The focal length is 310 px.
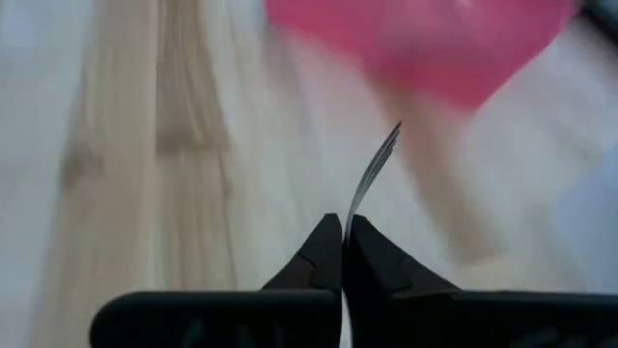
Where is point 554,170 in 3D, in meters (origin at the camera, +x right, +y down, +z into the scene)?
(0.143, -0.003, 0.183)

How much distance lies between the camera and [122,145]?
0.522 ft

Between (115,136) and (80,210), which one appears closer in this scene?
(80,210)

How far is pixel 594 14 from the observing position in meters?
0.271

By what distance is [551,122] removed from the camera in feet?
0.671

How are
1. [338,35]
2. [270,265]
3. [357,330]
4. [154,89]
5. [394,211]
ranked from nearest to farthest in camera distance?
[357,330]
[270,265]
[394,211]
[154,89]
[338,35]

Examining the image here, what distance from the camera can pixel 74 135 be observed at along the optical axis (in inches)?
6.26

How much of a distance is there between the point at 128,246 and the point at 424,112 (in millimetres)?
177

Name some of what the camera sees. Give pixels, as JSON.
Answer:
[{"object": "dark fork", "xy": [372, 174]}]

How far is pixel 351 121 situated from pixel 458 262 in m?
0.094

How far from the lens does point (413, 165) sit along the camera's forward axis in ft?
0.568

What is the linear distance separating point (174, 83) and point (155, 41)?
0.043 metres

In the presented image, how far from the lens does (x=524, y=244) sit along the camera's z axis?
0.155 metres

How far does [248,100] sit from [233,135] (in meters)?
0.028

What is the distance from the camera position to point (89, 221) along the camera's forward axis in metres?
0.137

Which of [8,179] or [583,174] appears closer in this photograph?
[8,179]

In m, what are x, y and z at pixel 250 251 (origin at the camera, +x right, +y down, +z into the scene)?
(-0.028, 0.034, 0.138)

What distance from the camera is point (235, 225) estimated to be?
0.471ft
